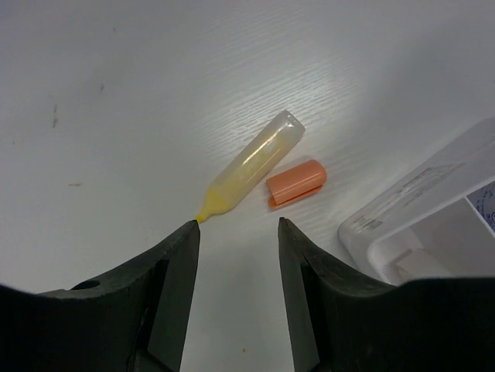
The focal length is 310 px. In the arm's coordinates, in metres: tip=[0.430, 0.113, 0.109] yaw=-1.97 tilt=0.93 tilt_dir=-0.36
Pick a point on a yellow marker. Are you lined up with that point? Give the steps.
Yellow marker: pixel (284, 131)
Going straight down, the gripper lands at: (249, 220)
Error right in the image ≈ 0.026 m
Error up in the image ≈ 0.062 m
Image right, in the arm's axes = (cos(yaw), sin(yaw)) = (cos(-1.97), sin(-1.97)) = (-0.389, -0.921)
Image up, in the arm's axes = (-sin(yaw), cos(yaw)) = (0.921, -0.389)
Move = error right × image right + error up × image up = 0.026 × (-0.389, -0.921) + 0.062 × (0.921, -0.389) = (0.047, -0.048) m
New position = tip + move = (0.430, 0.113) + (0.047, -0.048) = (0.477, 0.065) m
Length of the move = √(0.047² + (-0.048)²) = 0.067 m
Lined up (within 0.02 m)? 0.067 ≥ 0.02, so no
